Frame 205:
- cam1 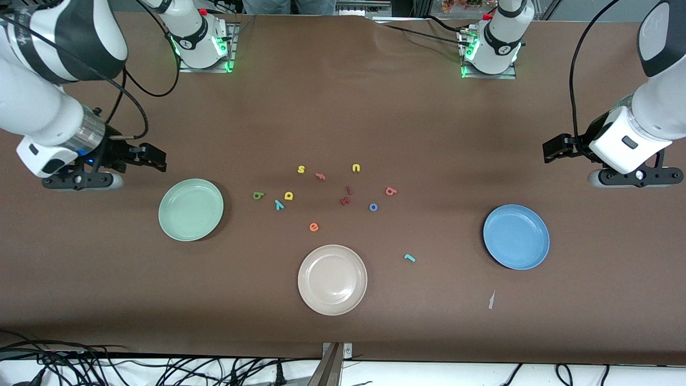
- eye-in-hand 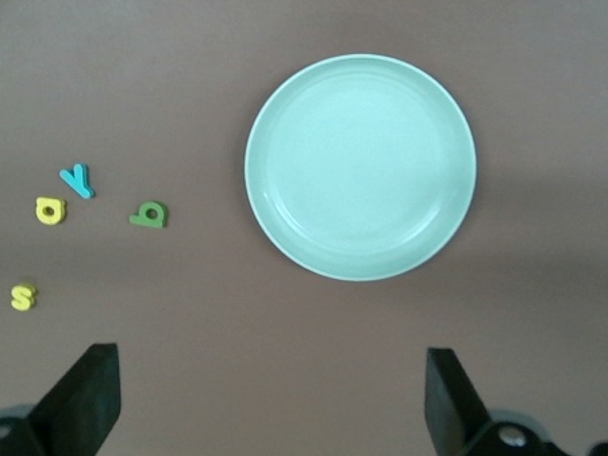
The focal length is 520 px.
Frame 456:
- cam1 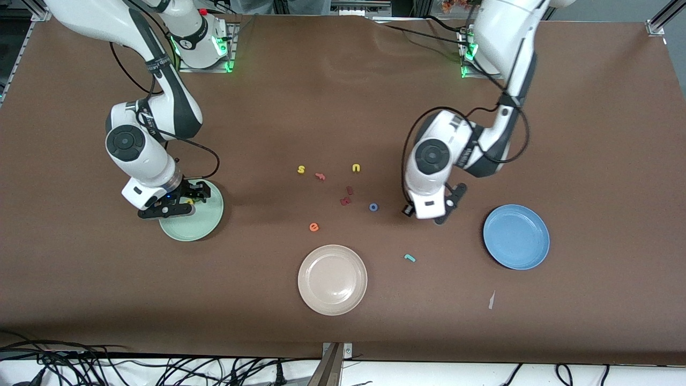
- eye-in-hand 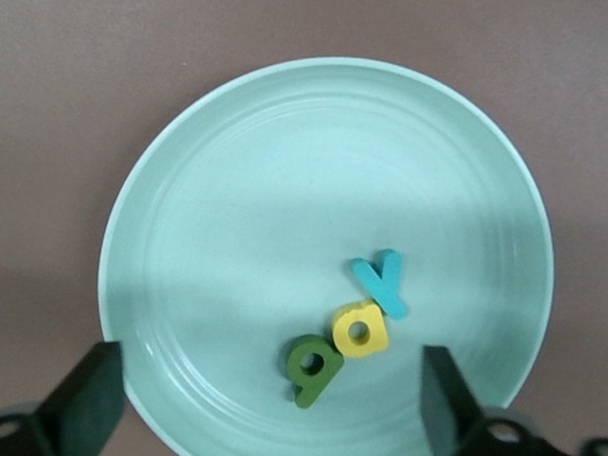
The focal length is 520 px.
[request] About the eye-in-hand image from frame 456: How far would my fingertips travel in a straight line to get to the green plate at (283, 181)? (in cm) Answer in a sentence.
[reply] That's about 9.3 cm.
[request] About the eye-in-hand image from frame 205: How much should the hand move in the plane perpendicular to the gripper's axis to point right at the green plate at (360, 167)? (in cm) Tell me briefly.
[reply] Roughly 5.8 cm to the right and 2.5 cm up.
